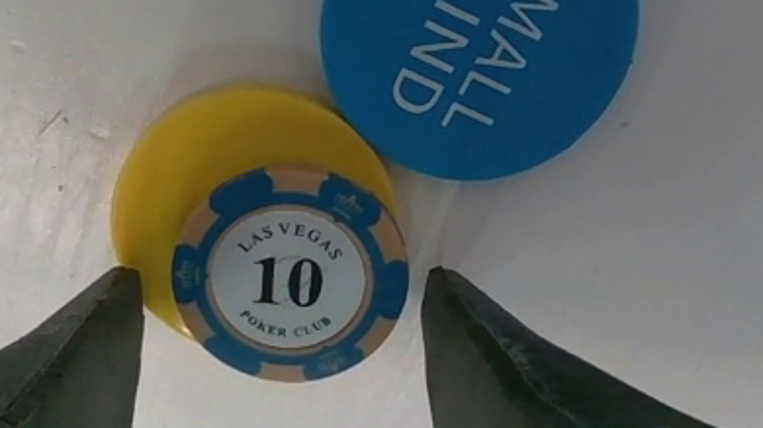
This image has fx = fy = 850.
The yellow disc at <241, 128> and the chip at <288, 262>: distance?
Approximately 2.3 centimeters
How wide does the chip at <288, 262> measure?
Approximately 3.9 centimeters
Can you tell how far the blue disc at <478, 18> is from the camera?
Approximately 13.2 centimeters
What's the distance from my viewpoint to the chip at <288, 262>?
Approximately 13.9 centimeters
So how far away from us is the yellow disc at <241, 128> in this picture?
Approximately 13.9 centimeters
